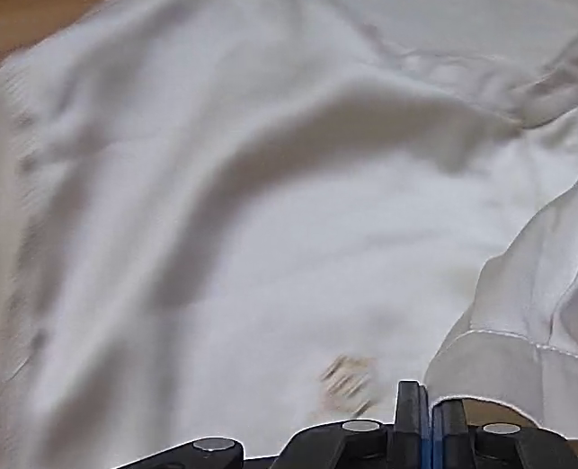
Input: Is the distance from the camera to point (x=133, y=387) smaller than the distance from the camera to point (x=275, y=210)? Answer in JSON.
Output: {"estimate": true}
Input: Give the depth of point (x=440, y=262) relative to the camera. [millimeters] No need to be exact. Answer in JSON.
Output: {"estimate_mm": 247}
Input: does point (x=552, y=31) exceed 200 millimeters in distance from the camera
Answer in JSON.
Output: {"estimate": true}
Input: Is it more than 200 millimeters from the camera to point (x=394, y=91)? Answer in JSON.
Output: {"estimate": true}
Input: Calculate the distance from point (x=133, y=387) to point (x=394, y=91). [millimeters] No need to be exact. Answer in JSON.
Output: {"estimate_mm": 146}
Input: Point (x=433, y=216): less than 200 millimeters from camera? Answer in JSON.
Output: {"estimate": false}
